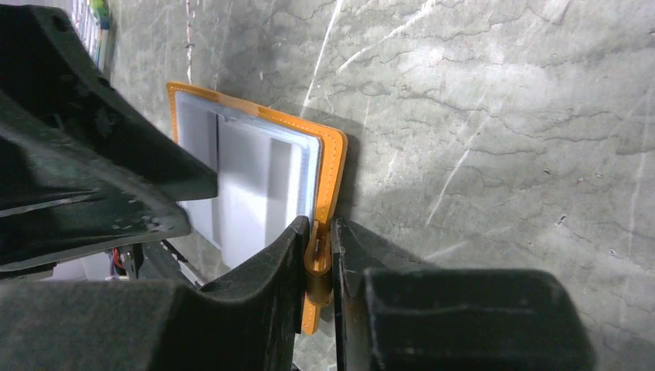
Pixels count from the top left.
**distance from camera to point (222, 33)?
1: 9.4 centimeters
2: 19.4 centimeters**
2

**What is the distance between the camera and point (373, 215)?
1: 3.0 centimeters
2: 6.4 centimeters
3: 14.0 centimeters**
3

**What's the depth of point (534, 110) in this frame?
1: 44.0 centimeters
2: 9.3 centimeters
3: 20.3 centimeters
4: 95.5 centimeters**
2

